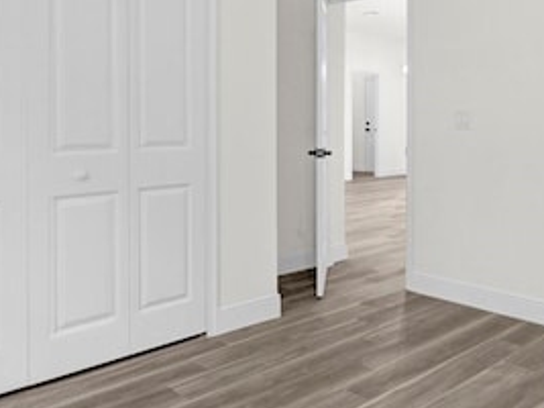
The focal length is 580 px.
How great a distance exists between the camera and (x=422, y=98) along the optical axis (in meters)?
4.06

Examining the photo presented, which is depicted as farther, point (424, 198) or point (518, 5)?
point (424, 198)

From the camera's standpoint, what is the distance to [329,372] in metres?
2.96

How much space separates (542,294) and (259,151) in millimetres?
1955

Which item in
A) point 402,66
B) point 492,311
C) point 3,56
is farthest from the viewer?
point 402,66

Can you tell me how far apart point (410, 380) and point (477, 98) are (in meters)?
1.91

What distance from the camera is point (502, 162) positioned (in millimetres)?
3666

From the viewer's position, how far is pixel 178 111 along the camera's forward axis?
3.19m

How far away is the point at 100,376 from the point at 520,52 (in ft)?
9.91

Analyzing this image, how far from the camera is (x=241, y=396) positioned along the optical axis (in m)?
2.74

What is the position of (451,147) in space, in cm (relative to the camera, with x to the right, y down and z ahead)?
(127, -40, 395)

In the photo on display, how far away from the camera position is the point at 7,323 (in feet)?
9.08

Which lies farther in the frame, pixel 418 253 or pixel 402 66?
pixel 402 66

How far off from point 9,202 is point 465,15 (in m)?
2.98

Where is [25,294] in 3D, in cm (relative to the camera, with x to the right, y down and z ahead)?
(-111, 39, 280)

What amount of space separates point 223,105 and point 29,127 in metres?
1.08

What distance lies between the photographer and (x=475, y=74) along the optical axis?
147 inches

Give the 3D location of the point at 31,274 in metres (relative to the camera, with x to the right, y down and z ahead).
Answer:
(-1.09, 0.30, 2.81)

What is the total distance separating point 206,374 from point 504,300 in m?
1.97

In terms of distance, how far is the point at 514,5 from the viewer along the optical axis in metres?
3.46

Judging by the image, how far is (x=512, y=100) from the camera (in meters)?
3.55

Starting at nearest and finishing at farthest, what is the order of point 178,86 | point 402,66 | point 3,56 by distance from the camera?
point 3,56 < point 178,86 < point 402,66

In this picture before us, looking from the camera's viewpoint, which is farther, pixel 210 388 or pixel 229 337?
pixel 229 337
